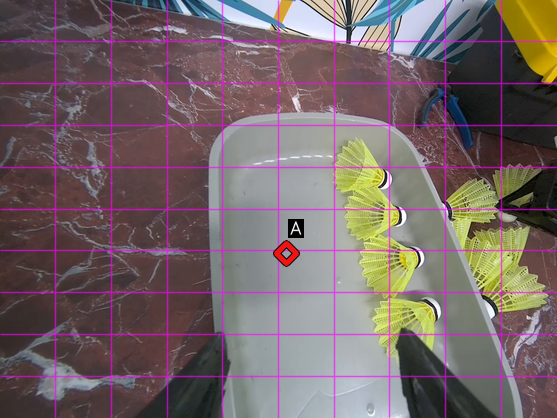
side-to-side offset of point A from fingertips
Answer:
I'd say 3 centimeters to the left.
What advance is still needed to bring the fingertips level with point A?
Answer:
Around 16 centimeters to go.
